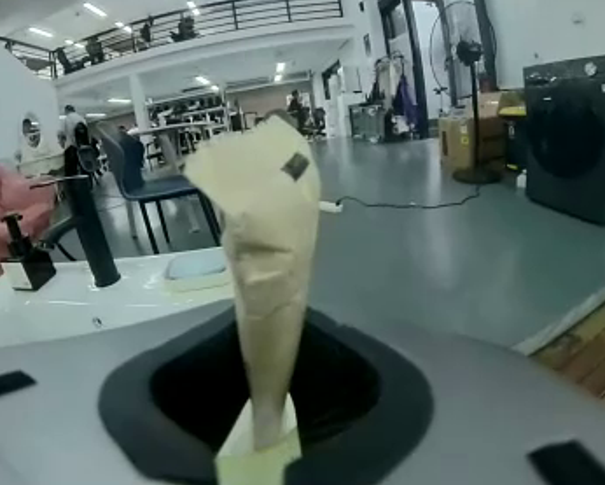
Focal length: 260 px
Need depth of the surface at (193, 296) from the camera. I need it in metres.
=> roughly 0.347 m
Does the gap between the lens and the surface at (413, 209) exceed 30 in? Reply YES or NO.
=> YES
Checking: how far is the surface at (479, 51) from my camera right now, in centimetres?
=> roughly 150.2 cm
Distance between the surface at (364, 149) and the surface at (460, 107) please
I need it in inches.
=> roughly 60.7 in
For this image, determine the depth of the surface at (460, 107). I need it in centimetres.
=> roughly 247.2 cm
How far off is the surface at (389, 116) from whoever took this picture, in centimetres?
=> roughly 391.4 cm
